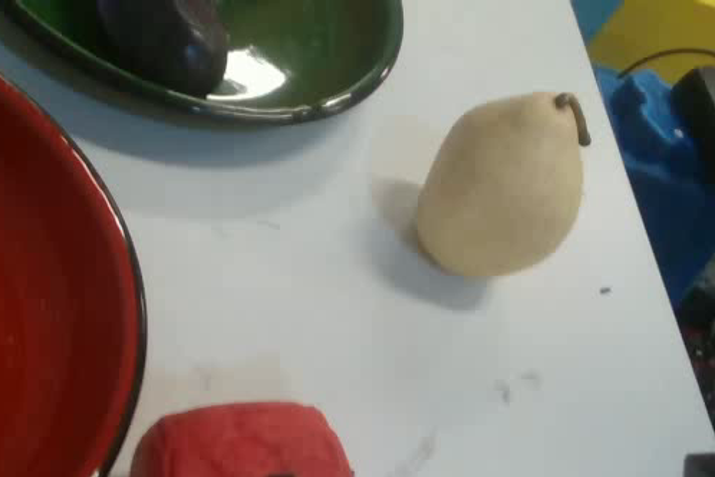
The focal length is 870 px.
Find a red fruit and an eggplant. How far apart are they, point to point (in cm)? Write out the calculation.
Red fruit: at (203, 466), depth ≈ 24.9 cm
Eggplant: at (171, 42), depth ≈ 36.6 cm
Gap in the image plane ≈ 16.4 cm
Depth gap = 36.6 - 24.9 = 11.7 cm
Total distance = √(gap in the image plane² + depth gap²) = √(16.4² + 11.7²) = 20.1 cm
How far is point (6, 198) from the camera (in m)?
0.32
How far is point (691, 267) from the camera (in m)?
1.15
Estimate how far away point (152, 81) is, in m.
0.38
